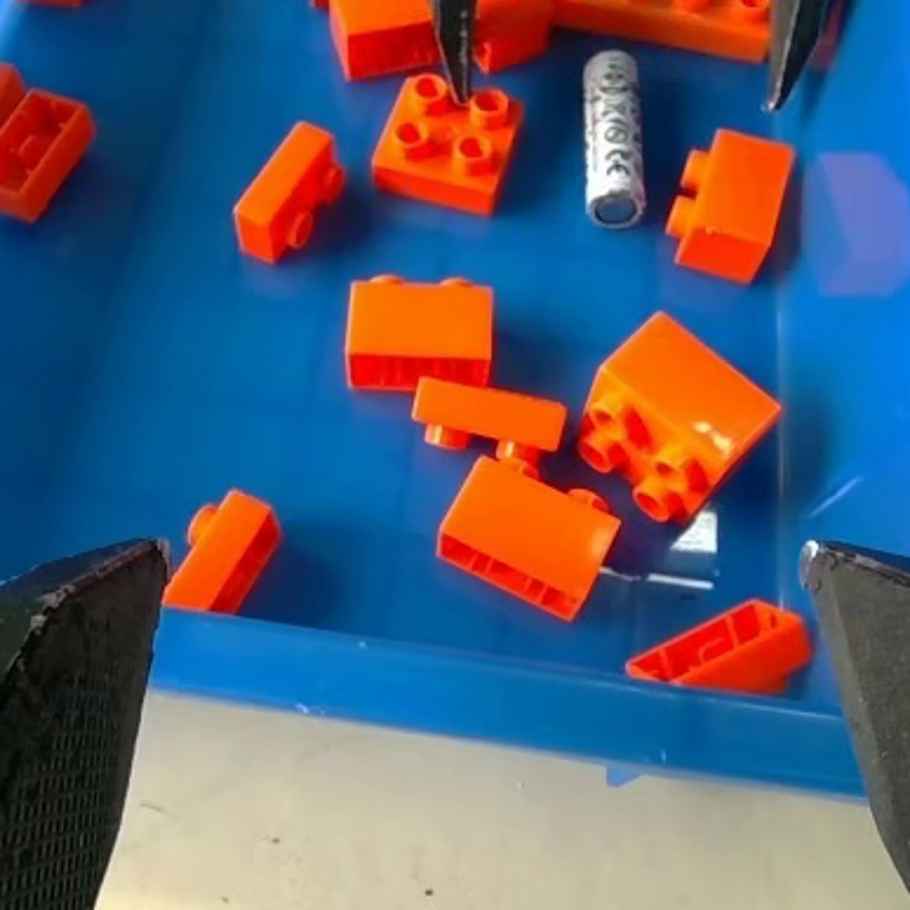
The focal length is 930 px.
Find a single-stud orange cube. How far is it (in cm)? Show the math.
Pixel: (302, 177)
Endpoints: (250, 253), (331, 137)
Size in the image = sqrt((331 - 250)^2 + (253 - 137)^2) = 141 px
True size: about 3.2 cm
Distance from the camera = focal length * true size / size in the image = 930 * 3.2 / 141 = 21.1 cm
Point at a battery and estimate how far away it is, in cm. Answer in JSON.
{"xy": [610, 74], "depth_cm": 22.1}
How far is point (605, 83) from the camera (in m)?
0.220
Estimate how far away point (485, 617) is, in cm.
18.2
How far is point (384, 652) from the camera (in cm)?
12.8
